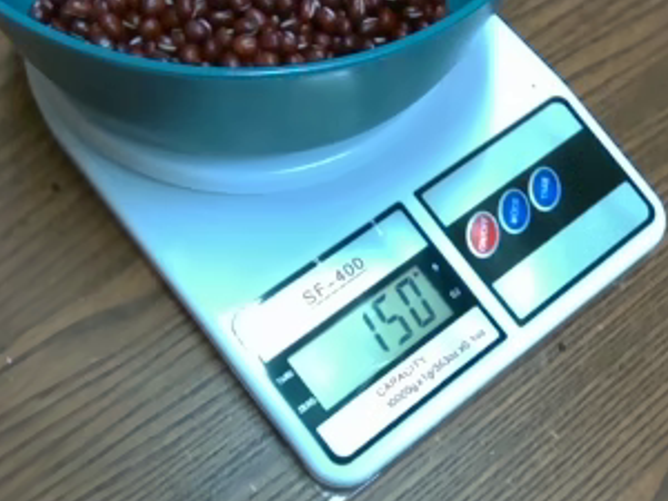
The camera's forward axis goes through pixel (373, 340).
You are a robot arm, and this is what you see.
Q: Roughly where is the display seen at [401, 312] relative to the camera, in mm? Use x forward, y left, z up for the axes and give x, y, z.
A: 226, -9, 9
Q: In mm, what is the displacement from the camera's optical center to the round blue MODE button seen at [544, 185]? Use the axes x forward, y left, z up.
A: 244, -58, 52
